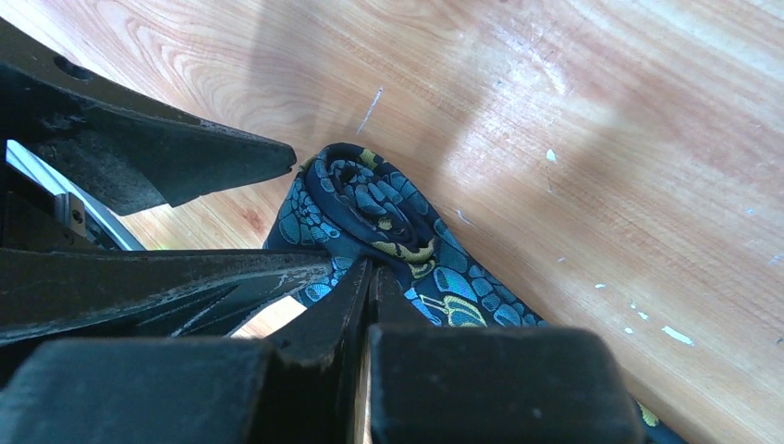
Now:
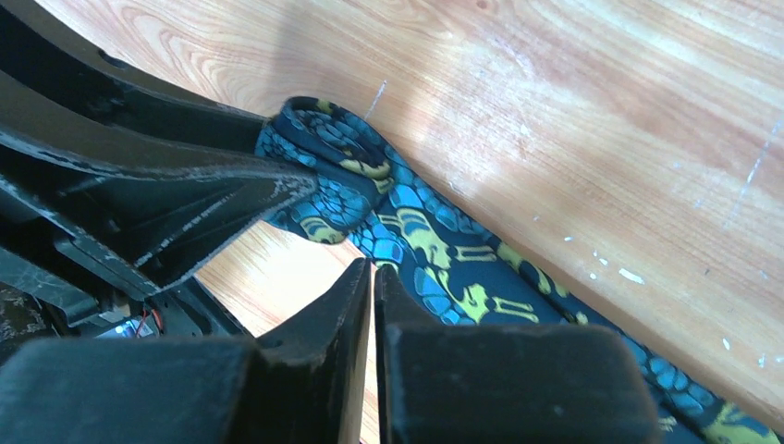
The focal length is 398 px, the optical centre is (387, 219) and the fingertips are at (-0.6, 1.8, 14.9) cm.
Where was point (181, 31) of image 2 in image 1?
[149, 21]
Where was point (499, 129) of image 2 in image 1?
[520, 153]
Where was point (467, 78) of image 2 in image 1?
[481, 88]
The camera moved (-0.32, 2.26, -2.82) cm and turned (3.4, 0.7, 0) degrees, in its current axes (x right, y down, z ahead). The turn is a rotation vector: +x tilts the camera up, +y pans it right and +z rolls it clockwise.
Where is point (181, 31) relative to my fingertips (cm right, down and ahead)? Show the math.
Same point in image 1: (149, 21)
Lens distortion: small
Without the rotation = (149, 21) rotated by (-3.4, -0.7, 0) degrees = (149, 48)
Parallax in x = 149 - 181 = -32 px
Pixels from centre = 149 - 387 = -238 px
Depth = (focal length * move right - pixels from centre * move ahead) / parallax = (398 * (-0.32) - (-238) * (-2.82)) / (-32) = (-127.36 - 671.16) / (-32) = -798.52 / (-32) = 25.0 cm
Right of the camera: about -13.2 cm
Down from the camera: about -11.9 cm
Offset = (right, down, depth) - fingertips = (-13.2, -11.9, 25.0) - (-0.6, 1.8, 14.9) = (-12.6, -13.7, 10.1) cm
Is that point where the fingertips would close? no
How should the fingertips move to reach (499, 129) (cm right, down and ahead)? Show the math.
Same point in image 1: (520, 153)
Lens distortion: small
Without the rotation = (520, 153) rotated by (-3.4, -0.7, 0) degrees = (514, 177)
Parallax in y = 177 - 129 = 48 px
Pixels from centre = 177 - 219 = -42 px
Depth = (focal length * move down - pixels from centre * move ahead) / parallax = (398 * 2.26 - (-42) * (-2.82)) / 48 = (899.48 - 118.44) / 48 = 781.04 / 48 = 16.3 cm
Right of the camera = (x - centre x) * depth / focal length = (499 - 387) * 16.3 / 398 = 4.6 cm
Down from the camera = (y - centre y) * depth / focal length = (129 - 219) * 16.3 / 398 = -3.7 cm
Offset = (right, down, depth) - fingertips = (4.6, -3.7, 16.3) - (-0.6, 1.8, 14.9) = (5.2, -5.5, 1.4) cm
Is that point where the fingertips would close? no
